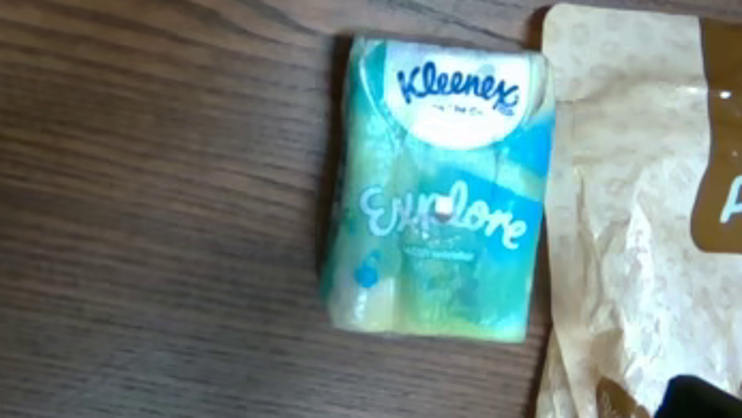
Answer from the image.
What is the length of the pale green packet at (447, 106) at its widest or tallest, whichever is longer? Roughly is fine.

Approximately 7 cm

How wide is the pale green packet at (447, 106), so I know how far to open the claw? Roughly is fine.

Approximately 5 cm

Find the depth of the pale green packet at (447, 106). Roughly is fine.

Approximately 17 cm

